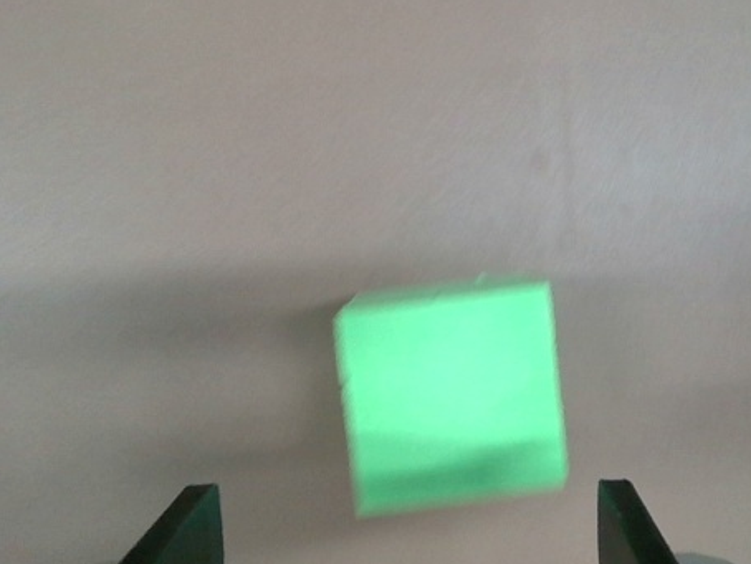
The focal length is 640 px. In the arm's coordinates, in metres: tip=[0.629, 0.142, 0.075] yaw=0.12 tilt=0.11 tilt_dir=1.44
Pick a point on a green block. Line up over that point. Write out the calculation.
Green block: pixel (449, 389)
Where the gripper would land: (412, 467)
Error right in the image: about 0.011 m
Error up in the image: about 0.022 m
Image right, in the arm's axes = (cos(yaw), sin(yaw)) = (cos(0.12), sin(0.12)) = (0.993, 0.120)
Image up, in the arm's axes = (-sin(yaw), cos(yaw)) = (-0.120, 0.993)
Move = error right * image right + error up * image up = 0.011 * (0.993, 0.120) + 0.022 * (-0.120, 0.993) = (0.008, 0.023) m
Target = tip + move = (0.629, 0.142) + (0.008, 0.023) = (0.637, 0.165) m
Distance to move = sqrt(0.008^2 + 0.023^2) = 0.024 m
Lined up already (within 0.02 m)? 0.024 >= 0.02, so no
